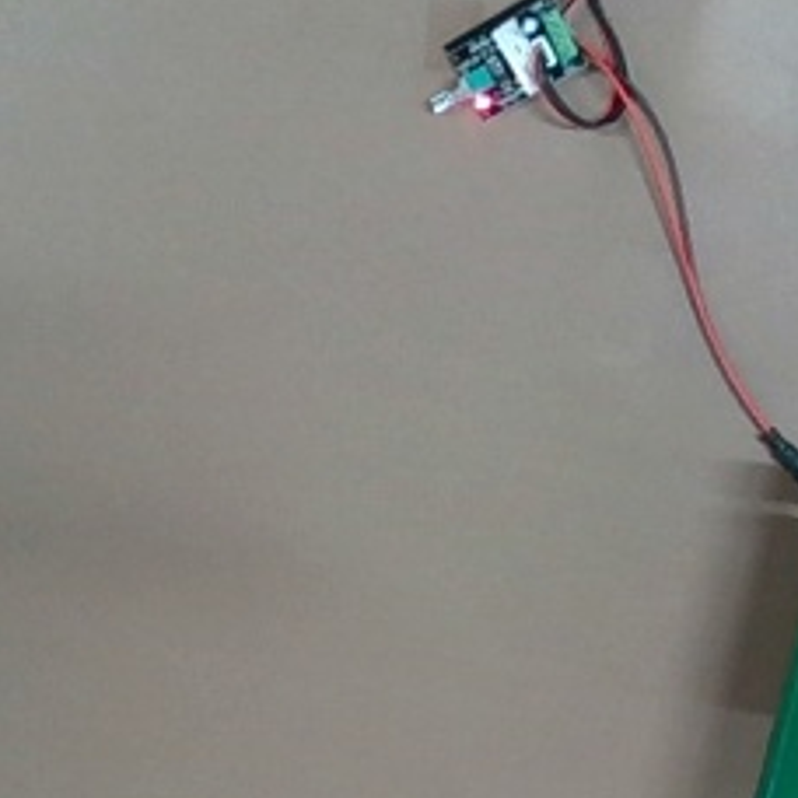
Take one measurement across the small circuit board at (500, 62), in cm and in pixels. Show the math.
Actual size ≈ 6.5 cm
Endpoints: (431, 101), (569, 25)
Size in the image = √((569 − 431)² + (101 − 25)²) = 158 px
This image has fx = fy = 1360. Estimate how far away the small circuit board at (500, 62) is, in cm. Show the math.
Distance from the camera = focal length × actual size ÷ size in the image = 1360 × 6.5 ÷ 158 = 55.9 cm
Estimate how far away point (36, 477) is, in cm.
61.5
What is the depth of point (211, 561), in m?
0.62
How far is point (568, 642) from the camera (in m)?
0.63
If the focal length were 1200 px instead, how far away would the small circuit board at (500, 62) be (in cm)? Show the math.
Distance from the camera = focal length × actual size ÷ size in the image = 1200 × 6.5 ÷ 158 = 49.4 cm
